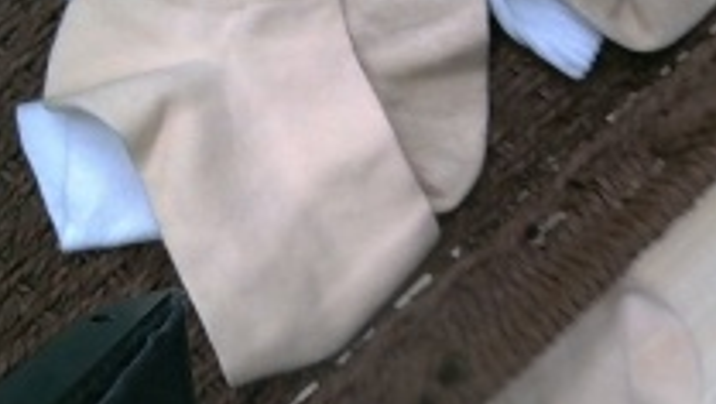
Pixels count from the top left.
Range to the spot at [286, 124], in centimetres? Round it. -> 23 centimetres
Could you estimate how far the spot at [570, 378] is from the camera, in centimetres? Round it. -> 26 centimetres
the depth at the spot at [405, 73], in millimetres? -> 245 millimetres
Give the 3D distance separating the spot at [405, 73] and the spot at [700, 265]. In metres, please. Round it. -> 0.13 metres
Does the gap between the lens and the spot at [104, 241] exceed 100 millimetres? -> Yes
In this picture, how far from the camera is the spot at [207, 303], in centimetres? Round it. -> 22 centimetres
